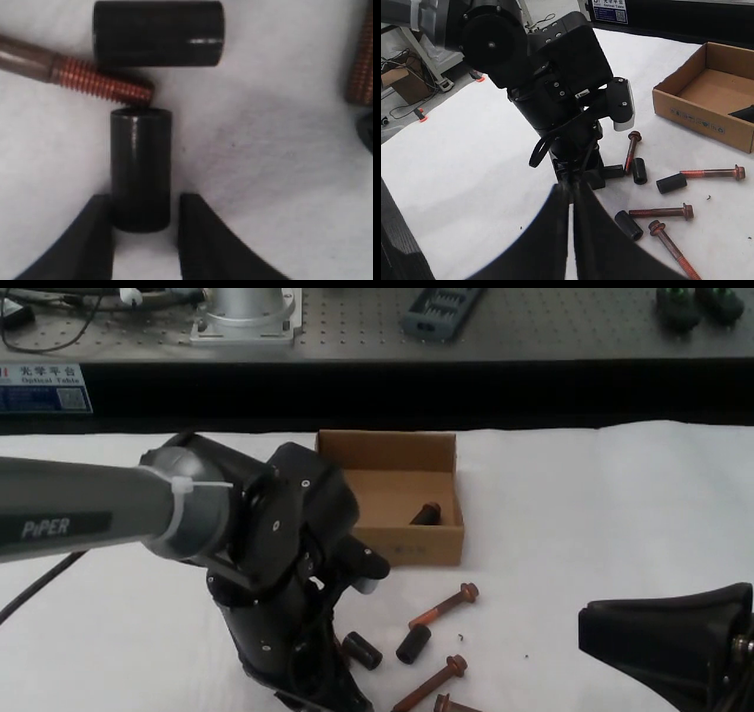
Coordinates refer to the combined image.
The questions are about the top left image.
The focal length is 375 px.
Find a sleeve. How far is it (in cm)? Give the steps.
Position in the image: (140, 166)
Opposite edges: (140, 107), (140, 233)
Apparent span = 233 - 107 = 126 px
Actual span: about 3.4 cm
Distance from the camera = focal length * actual span / apparent span = 375 * 3.4 / 126 = 10.1 cm
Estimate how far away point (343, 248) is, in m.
0.12
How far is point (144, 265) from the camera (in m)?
0.12
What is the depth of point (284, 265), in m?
0.12
